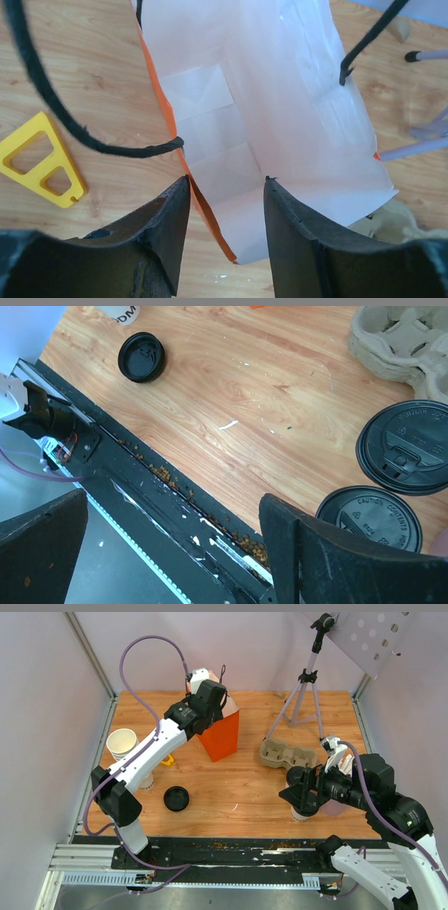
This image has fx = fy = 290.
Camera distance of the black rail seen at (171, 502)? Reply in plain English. Depth: 498 mm.
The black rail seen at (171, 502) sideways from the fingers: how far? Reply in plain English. Approximately 17 mm left.
